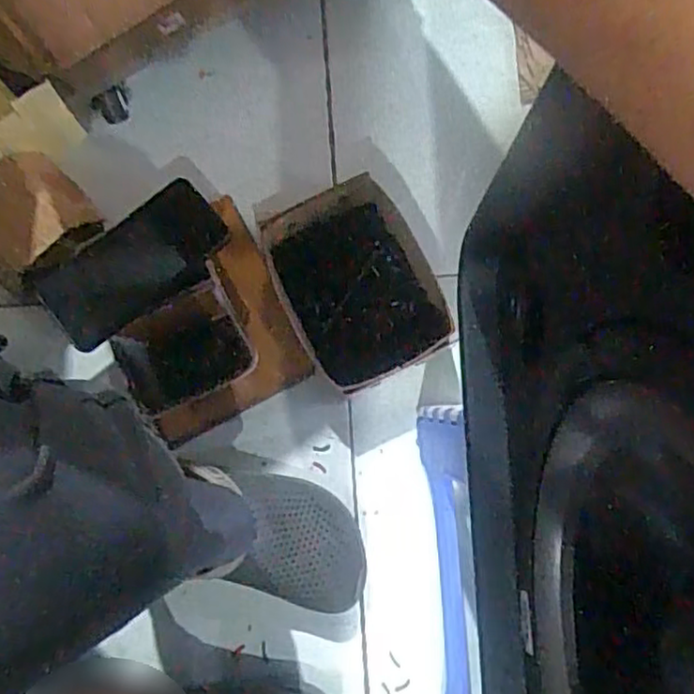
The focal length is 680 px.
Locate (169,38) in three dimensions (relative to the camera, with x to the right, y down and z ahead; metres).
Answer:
(-0.174, -0.301, 0.666)

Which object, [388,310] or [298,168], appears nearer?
[388,310]

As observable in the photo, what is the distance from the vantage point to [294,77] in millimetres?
721

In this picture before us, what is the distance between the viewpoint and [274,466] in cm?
65.5

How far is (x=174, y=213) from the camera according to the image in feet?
2.01

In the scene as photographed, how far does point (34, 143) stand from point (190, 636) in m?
0.49

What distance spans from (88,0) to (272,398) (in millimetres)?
401

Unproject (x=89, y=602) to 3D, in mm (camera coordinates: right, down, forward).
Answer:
(-234, 233, 619)

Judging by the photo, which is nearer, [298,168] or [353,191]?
[353,191]

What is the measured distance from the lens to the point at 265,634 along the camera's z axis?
630 millimetres

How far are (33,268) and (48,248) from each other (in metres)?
0.02

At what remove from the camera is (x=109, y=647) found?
0.62 m

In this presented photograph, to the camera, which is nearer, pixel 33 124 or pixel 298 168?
pixel 33 124

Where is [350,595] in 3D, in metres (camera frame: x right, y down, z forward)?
(0.003, 0.223, 0.612)

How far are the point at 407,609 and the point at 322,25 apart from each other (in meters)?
0.60

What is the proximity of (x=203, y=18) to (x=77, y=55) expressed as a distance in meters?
0.14

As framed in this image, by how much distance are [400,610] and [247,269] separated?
0.35 m

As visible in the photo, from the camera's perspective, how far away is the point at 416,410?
26.05 inches

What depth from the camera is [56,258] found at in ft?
2.07

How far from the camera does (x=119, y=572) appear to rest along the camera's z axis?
2.069ft

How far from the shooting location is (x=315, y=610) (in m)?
0.62
